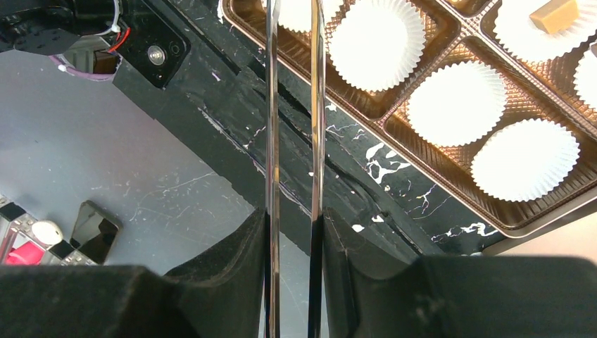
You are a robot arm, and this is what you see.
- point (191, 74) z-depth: 336 mm
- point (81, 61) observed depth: 364 mm
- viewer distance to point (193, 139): 375 mm
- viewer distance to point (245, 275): 74 mm
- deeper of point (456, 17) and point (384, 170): point (384, 170)
